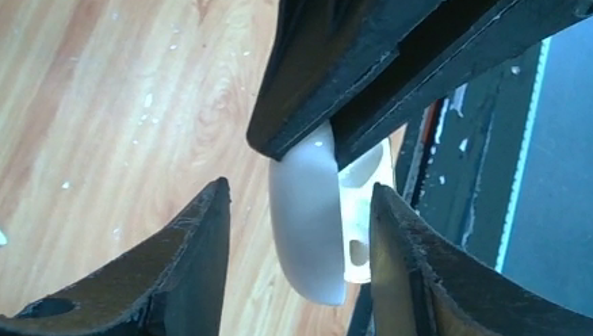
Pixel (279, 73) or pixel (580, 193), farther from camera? Pixel (580, 193).
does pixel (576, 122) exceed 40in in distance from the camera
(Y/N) N.
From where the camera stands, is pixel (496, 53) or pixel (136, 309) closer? Pixel (136, 309).
